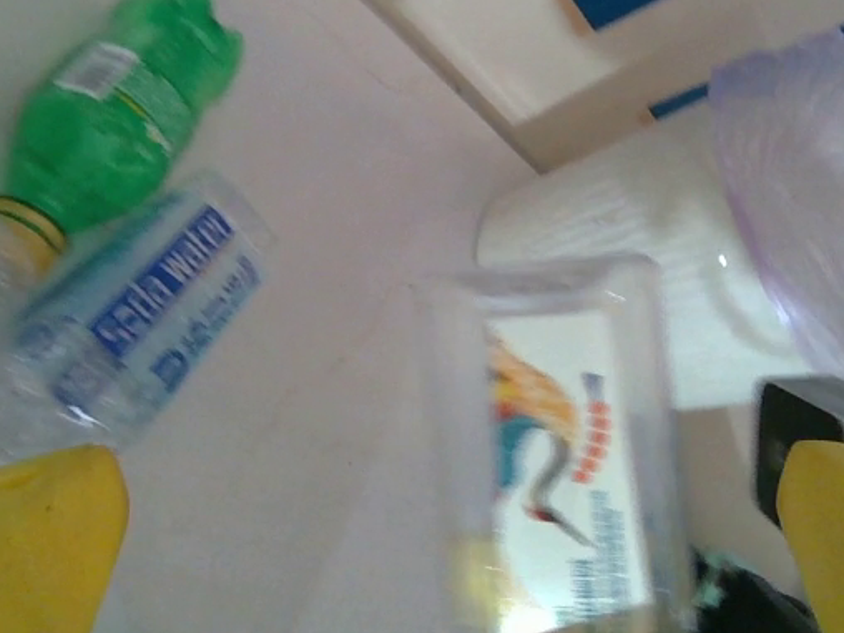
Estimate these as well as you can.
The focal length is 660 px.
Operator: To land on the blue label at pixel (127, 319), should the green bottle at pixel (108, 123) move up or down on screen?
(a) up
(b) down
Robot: b
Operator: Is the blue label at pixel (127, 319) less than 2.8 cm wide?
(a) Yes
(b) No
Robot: a
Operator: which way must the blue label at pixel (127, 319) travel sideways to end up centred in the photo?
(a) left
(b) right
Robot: b
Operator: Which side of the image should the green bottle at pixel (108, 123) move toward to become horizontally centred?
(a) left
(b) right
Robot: b
